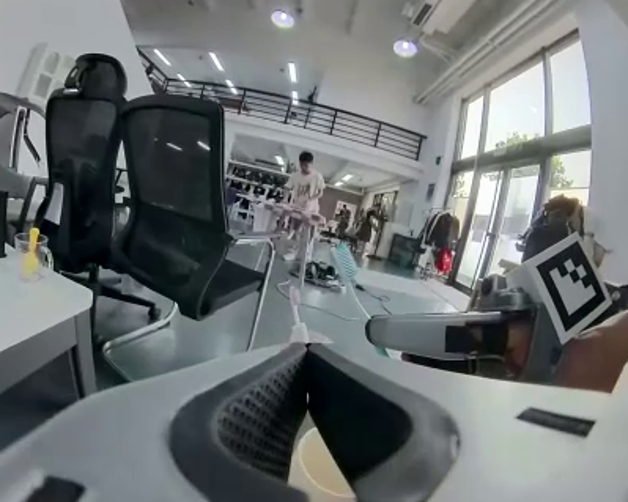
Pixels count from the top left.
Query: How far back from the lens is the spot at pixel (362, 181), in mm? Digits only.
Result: 6764
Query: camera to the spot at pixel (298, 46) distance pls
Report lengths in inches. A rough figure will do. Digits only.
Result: 193
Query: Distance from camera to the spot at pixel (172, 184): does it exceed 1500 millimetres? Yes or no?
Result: No
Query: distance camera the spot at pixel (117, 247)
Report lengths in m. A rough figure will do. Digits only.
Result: 0.71
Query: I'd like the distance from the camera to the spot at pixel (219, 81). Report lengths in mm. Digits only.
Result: 5447
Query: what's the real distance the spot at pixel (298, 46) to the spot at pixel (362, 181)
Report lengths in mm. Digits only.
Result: 4196
